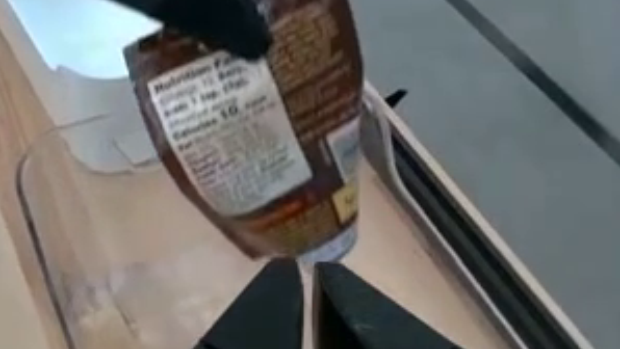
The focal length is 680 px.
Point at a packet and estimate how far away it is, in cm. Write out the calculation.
Position in the image: (252, 121)
Edge pixels: (157, 146), (361, 86)
Span in the image = √((361 − 157)² + (146 − 86)²) = 213 px
Real span ≈ 6.9 cm
Distance from the camera = focal length × real span ÷ span in the image = 680 × 6.9 ÷ 213 = 22.0 cm
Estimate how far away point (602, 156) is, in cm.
187.2
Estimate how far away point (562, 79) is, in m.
2.08
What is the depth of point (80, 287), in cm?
35.2
